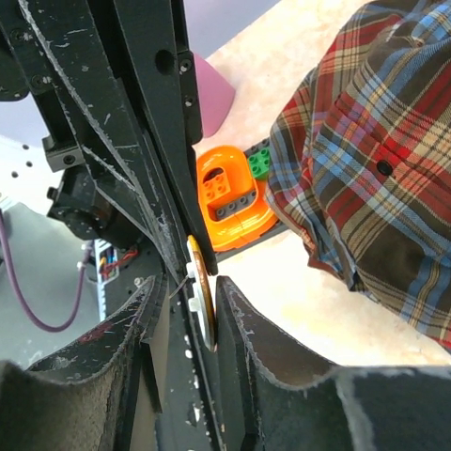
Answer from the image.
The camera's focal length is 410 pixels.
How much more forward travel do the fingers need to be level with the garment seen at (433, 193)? 11.3 centimetres.
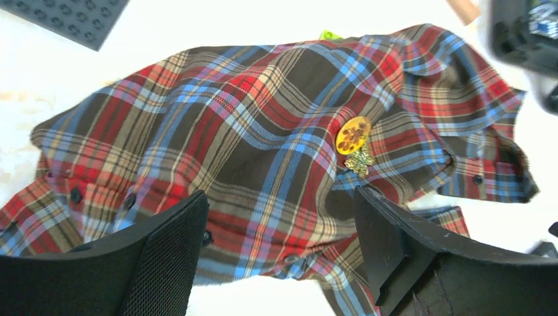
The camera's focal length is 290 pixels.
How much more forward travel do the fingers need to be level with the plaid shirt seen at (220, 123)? 8.9 centimetres.
